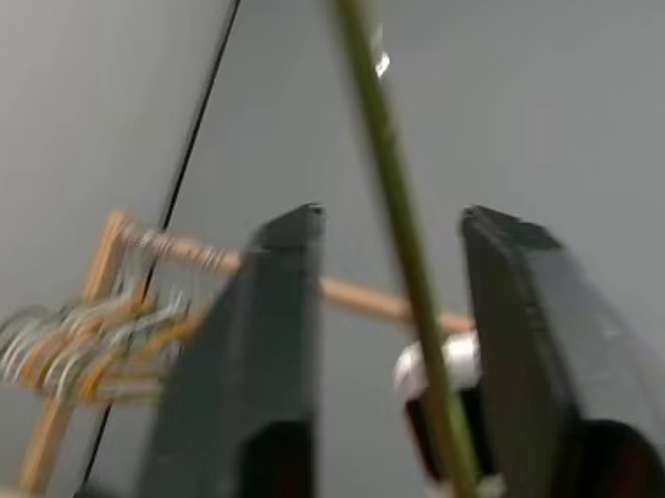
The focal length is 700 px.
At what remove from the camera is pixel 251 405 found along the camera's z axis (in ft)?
0.228

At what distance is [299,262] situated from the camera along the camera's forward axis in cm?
8.1

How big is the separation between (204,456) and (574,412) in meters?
0.039

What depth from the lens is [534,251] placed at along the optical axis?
0.276ft

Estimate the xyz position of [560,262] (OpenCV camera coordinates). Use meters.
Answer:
(0.027, 0.001, 0.083)

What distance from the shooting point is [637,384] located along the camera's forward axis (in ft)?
0.253

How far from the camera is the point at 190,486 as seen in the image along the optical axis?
6.4cm

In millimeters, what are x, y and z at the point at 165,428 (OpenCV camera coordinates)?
(-17, 18, 70)

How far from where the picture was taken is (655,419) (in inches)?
2.89

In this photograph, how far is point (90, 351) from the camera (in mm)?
727

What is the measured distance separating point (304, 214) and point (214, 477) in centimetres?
3.6

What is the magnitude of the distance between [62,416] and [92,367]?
0.419 feet

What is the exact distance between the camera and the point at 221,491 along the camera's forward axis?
6.3 centimetres

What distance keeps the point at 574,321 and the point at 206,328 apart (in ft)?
0.134

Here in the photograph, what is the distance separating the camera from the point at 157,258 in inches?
32.97

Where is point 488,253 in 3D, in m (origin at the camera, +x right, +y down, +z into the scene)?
(0.020, 0.000, 0.090)
